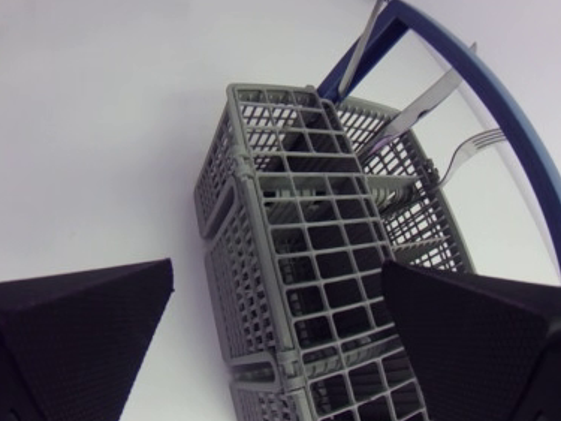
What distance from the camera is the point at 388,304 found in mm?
100

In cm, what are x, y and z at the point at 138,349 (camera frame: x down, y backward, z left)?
(3.8, -8.1, 3.8)

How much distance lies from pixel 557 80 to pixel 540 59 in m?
0.056

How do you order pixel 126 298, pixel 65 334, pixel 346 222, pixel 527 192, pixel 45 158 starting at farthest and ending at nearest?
1. pixel 527 192
2. pixel 45 158
3. pixel 346 222
4. pixel 126 298
5. pixel 65 334

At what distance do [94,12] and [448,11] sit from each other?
0.750 m

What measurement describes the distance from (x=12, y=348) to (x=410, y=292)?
8.9 centimetres

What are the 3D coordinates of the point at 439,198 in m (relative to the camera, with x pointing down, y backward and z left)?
(-0.007, -0.227, -0.114)

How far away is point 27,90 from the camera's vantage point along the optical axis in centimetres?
25.4

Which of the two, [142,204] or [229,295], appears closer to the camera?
[229,295]

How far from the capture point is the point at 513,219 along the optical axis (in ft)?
1.639

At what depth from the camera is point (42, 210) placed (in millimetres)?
220

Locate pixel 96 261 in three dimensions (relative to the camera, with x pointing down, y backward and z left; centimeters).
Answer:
(4.0, -22.4, 13.6)

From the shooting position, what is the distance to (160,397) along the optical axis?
199mm

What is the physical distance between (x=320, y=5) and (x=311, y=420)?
678 millimetres

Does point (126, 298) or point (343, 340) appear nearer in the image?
point (126, 298)

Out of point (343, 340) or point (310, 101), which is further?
point (310, 101)

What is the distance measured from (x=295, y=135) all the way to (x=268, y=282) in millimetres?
94

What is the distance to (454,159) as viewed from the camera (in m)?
0.214

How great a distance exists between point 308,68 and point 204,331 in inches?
14.55

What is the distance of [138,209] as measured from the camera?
0.258 m

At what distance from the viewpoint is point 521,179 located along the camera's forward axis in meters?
0.568

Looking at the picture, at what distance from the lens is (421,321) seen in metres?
0.077

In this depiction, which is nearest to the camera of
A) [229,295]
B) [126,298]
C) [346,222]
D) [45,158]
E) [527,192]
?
[126,298]
